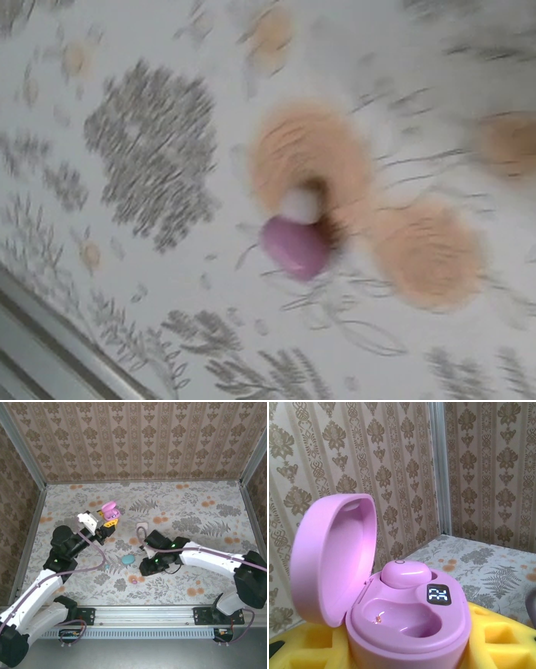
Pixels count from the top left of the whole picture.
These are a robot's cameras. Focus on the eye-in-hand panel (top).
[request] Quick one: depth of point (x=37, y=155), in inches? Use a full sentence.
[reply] Measured from the camera, point (x=37, y=155) is 9.3 in away.
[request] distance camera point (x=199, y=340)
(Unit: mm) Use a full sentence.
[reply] From the lens, point (x=199, y=340) is about 212 mm away.
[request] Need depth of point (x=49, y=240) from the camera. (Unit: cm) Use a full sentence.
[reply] Along the camera's viewing axis, point (x=49, y=240) is 24.4 cm out.
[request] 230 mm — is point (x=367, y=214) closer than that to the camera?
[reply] Yes.
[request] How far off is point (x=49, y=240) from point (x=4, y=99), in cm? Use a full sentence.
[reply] Point (x=49, y=240) lies at a distance from point (x=4, y=99) of about 5.7 cm.
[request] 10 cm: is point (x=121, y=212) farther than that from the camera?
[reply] Yes.
